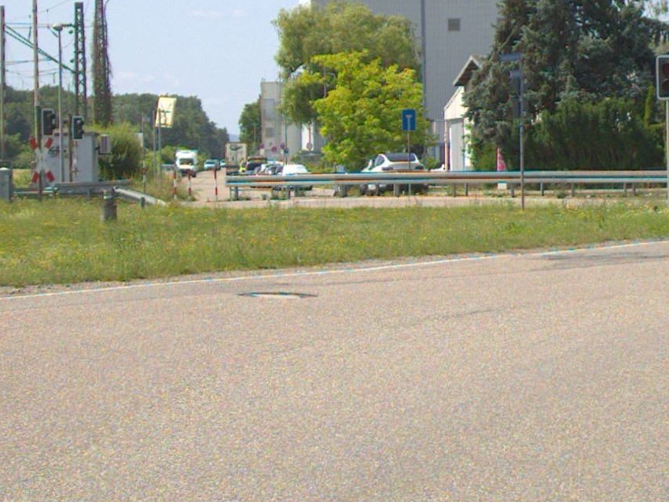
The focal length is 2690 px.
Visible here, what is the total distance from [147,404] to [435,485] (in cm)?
360

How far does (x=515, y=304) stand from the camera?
23662 millimetres

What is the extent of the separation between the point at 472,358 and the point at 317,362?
109cm

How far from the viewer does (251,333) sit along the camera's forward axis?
20.3 meters

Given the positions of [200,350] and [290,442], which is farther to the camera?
[200,350]

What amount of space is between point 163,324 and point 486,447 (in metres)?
8.03

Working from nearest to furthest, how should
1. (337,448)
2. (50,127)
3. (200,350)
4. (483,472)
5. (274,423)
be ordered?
(483,472)
(337,448)
(274,423)
(200,350)
(50,127)

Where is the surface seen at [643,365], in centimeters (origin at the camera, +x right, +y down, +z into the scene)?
(206, 76, 1797)

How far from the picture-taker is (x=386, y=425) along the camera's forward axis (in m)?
14.3

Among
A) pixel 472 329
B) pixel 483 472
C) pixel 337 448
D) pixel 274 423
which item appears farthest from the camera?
pixel 472 329

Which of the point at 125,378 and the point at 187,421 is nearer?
the point at 187,421

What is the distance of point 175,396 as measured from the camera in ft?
51.2

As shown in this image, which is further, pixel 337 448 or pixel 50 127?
pixel 50 127

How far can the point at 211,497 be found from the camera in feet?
37.5

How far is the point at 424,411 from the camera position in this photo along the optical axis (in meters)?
14.9

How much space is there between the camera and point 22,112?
73.8 metres

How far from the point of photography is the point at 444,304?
2364cm

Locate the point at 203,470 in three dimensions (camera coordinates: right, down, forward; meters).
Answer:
(-0.60, 0.99, 12.34)

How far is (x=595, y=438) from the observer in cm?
1353

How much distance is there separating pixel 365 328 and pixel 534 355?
263cm

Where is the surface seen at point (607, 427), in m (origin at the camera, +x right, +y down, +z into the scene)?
(1.43, 0.92, 14.13)

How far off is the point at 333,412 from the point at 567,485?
310cm

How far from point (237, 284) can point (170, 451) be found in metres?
13.0
